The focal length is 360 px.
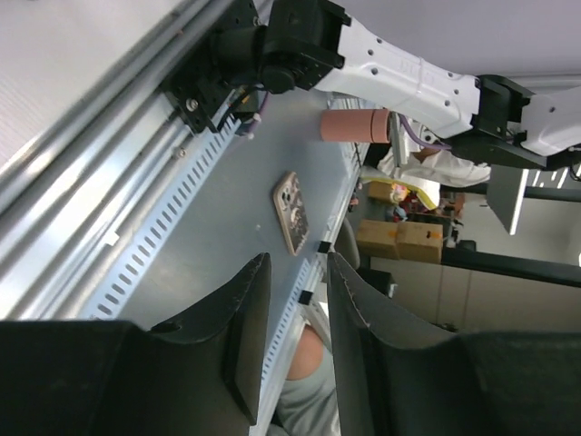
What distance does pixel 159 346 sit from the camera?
4.0cm

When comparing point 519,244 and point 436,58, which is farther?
point 519,244

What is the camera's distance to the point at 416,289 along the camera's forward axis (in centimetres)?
426.5

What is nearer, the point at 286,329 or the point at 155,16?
the point at 155,16

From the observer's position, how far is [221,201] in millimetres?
467

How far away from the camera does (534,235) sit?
426.4cm

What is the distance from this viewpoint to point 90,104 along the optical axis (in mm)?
295

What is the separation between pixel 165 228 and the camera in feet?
1.26

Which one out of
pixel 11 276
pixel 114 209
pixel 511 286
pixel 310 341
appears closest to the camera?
pixel 11 276

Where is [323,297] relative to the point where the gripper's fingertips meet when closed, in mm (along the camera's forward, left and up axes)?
(686, -66, -167)

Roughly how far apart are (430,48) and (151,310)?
637 mm

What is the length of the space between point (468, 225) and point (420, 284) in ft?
3.89

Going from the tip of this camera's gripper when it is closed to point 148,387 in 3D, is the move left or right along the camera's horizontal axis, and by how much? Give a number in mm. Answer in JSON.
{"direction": "left", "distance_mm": 17}

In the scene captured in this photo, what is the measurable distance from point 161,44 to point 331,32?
0.17 metres

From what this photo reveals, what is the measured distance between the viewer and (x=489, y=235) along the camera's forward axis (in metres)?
4.52

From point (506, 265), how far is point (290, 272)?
3879mm

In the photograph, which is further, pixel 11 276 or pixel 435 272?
pixel 435 272

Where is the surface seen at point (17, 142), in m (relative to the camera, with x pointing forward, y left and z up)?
(0.250, 0.198, 0.054)

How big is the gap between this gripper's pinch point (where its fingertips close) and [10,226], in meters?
0.23

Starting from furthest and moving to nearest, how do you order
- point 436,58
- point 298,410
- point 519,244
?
point 519,244
point 298,410
point 436,58

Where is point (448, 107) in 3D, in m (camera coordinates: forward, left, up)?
(0.392, -0.170, 0.123)

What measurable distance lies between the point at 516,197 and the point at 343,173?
0.41m

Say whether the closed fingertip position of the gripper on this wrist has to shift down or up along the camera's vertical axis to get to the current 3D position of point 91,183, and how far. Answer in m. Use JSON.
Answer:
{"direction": "up", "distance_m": 0.049}

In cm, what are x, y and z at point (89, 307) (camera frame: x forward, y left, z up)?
(31.5, 18.4, -8.0)

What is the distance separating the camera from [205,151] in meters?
0.43

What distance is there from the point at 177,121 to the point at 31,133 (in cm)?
14.7

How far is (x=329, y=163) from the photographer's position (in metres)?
0.80
